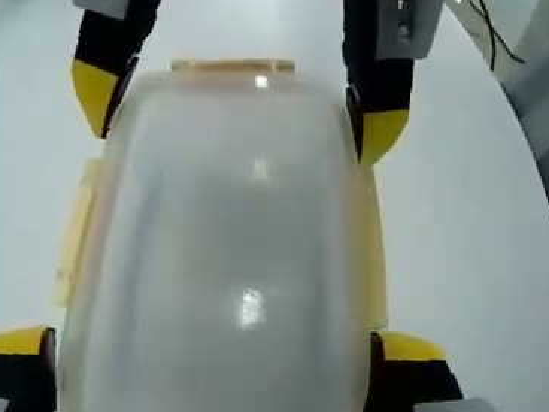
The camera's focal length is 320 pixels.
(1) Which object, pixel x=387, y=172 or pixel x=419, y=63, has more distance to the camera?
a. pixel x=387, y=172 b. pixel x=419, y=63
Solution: b
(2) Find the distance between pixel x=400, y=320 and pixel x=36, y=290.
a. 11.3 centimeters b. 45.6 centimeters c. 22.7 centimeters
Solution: c
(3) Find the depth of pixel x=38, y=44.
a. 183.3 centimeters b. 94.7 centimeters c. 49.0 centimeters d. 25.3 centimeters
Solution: d
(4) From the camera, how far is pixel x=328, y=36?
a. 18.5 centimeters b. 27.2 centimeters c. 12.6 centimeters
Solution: b
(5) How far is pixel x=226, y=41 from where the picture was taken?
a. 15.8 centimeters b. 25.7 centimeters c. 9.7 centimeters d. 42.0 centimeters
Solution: b
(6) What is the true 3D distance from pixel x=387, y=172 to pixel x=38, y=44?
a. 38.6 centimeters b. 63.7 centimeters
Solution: a
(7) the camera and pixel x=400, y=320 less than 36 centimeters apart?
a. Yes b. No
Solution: a
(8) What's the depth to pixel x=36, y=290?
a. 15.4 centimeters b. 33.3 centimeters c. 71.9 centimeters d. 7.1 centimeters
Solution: a
